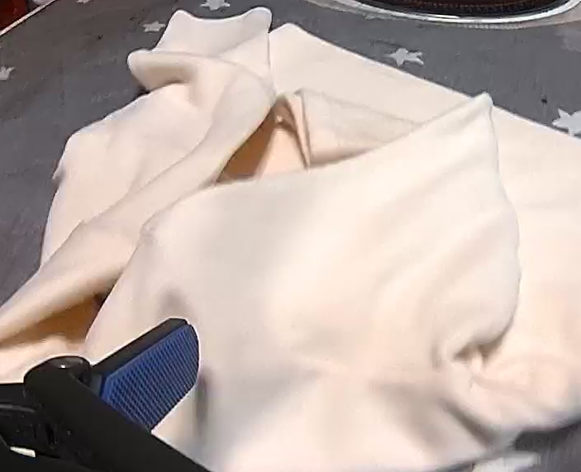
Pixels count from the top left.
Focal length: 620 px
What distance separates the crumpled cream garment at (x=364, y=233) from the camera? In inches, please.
The depth is 8.3 in.
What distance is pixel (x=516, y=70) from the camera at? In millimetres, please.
That's 355 mm.
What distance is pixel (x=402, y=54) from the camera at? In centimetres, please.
Depth: 37.9 cm.
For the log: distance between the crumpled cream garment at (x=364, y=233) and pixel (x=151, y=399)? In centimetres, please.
I'd say 11.8 cm.
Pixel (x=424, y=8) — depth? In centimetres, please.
Around 44.6 cm.
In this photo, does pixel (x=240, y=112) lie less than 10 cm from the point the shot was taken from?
No.
